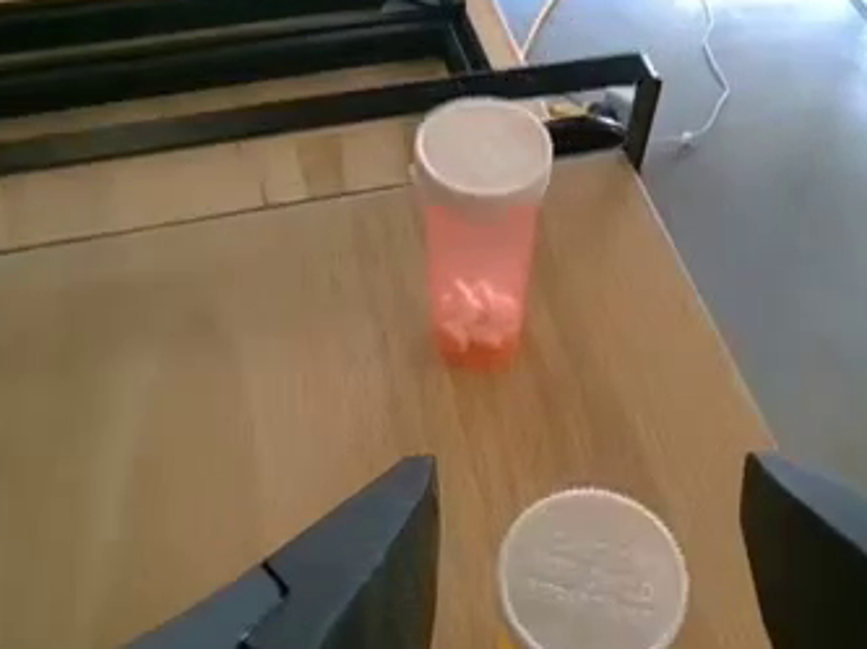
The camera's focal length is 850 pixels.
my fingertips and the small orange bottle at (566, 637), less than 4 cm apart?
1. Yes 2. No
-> 1
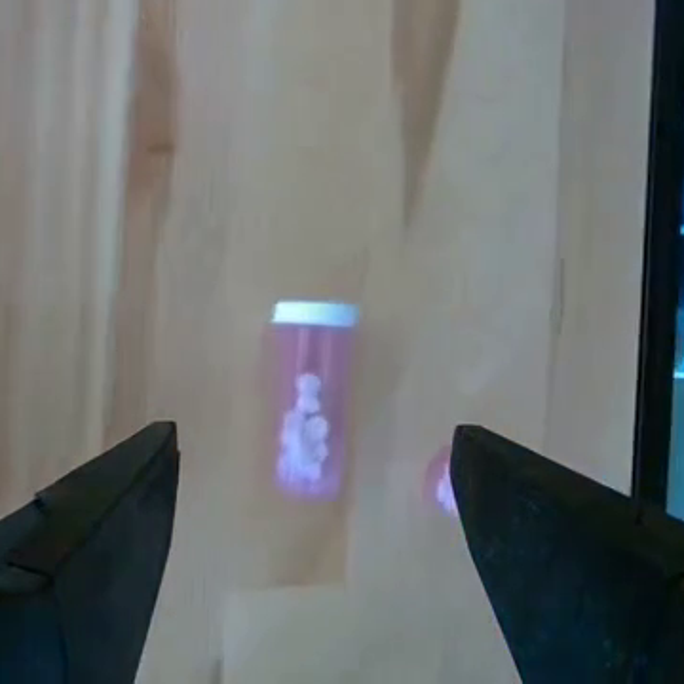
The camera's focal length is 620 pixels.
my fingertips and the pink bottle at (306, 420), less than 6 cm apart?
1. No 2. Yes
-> 1
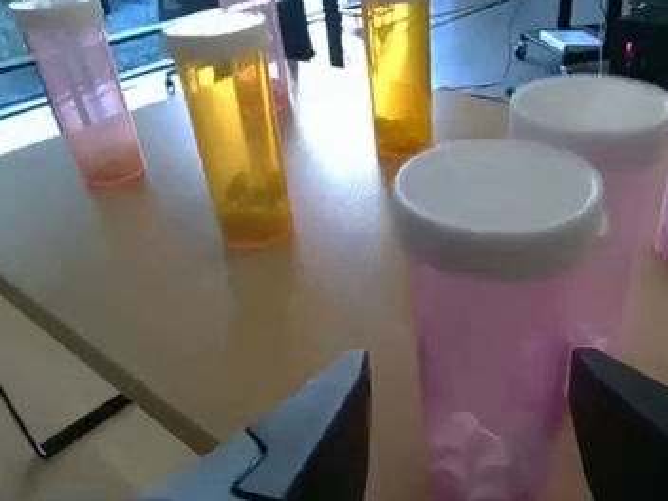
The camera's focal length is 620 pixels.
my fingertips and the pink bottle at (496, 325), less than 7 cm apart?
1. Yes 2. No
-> 1
